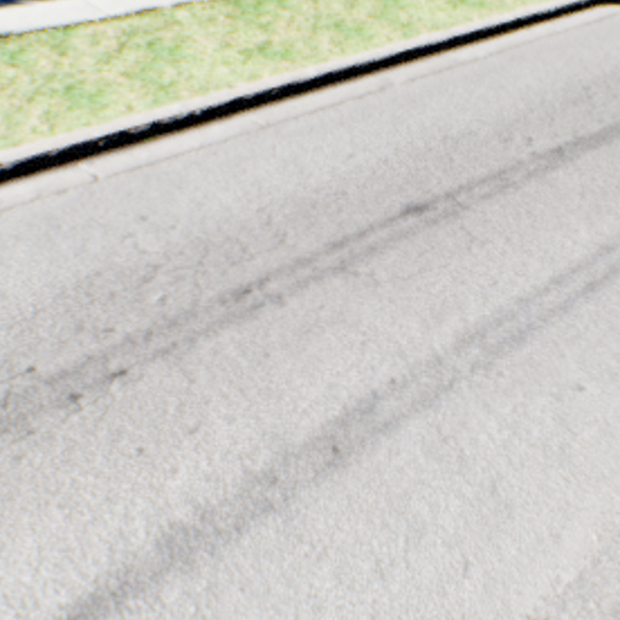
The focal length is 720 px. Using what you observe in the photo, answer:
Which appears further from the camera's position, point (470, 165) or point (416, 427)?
point (470, 165)

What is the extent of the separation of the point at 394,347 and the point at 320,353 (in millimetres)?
402

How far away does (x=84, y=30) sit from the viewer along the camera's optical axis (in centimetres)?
707

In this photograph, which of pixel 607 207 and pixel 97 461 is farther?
pixel 607 207

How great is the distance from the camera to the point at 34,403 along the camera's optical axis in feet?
12.3

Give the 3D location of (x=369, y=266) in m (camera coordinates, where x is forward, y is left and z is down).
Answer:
(4.48, -0.40, -0.27)

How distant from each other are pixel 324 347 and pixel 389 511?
42.5 inches

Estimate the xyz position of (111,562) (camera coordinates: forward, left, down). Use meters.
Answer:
(3.09, 0.75, 1.00)

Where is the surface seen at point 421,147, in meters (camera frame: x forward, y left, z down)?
(5.63, -0.91, -1.30)

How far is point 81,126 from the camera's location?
18.5 ft

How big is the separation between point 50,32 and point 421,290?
4.67 m

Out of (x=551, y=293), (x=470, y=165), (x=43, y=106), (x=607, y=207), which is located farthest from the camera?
(x=43, y=106)

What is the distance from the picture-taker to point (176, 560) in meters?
3.07

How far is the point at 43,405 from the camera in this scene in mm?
3751

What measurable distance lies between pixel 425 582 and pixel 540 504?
646 millimetres

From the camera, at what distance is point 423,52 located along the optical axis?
6.99m

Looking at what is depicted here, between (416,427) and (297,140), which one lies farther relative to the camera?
(297,140)

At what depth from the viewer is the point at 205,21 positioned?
730 centimetres

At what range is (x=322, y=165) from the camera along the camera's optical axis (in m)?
5.43

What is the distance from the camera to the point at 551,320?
403 cm

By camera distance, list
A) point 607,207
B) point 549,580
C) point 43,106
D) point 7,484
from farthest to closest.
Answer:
point 43,106, point 607,207, point 7,484, point 549,580

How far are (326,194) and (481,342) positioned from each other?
1765mm

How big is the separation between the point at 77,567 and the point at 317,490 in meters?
0.97
